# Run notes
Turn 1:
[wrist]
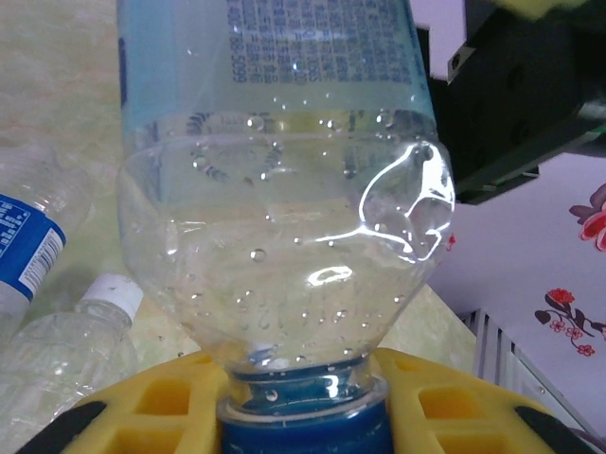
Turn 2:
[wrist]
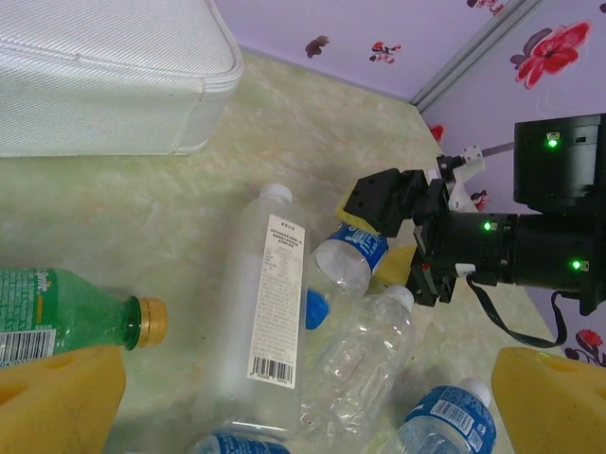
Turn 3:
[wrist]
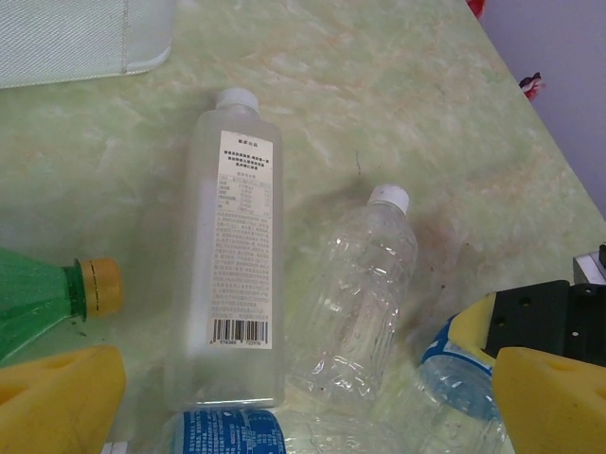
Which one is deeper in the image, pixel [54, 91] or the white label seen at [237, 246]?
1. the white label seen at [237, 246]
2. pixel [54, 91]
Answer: 2.
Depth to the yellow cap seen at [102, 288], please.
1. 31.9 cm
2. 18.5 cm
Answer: 2.
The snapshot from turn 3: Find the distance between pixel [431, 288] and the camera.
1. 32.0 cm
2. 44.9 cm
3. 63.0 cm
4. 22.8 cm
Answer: 1.
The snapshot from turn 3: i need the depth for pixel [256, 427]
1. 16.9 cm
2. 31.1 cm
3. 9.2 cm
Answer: 1.
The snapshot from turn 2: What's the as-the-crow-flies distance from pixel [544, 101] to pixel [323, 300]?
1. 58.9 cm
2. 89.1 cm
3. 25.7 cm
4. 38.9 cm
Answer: 1.
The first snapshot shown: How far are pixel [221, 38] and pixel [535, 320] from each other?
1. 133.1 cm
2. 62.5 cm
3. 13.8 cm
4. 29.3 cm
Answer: 2.
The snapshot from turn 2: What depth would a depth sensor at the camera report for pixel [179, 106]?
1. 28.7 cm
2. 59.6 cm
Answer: 1.
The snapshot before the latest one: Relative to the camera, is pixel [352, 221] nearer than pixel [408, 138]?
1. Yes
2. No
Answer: 1.
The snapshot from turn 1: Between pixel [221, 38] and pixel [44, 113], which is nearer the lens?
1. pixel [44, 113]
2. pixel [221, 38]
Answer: 2.
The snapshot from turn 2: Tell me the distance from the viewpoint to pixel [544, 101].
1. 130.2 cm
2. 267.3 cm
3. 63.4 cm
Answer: 3.
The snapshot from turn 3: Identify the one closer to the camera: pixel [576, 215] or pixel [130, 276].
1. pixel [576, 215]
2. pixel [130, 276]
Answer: 2.
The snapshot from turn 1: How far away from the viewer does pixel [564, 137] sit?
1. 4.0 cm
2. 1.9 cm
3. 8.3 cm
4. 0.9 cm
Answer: 3.
